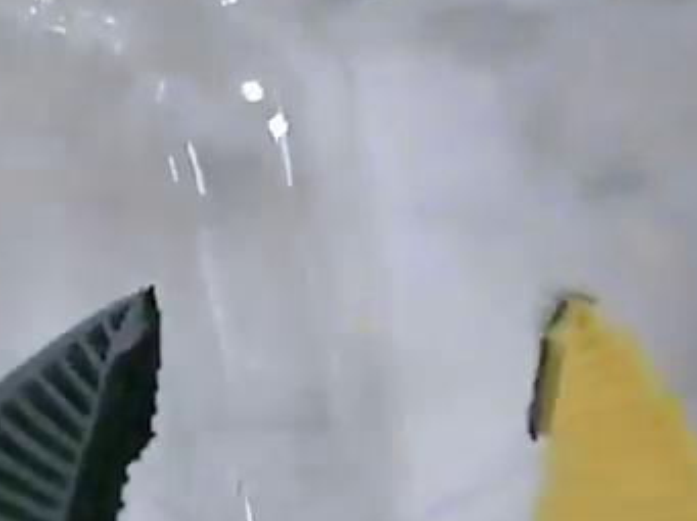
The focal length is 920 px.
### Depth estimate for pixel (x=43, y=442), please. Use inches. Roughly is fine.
about 4 in

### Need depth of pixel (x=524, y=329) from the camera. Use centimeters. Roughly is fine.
about 21 cm

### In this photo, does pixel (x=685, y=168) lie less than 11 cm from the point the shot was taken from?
no

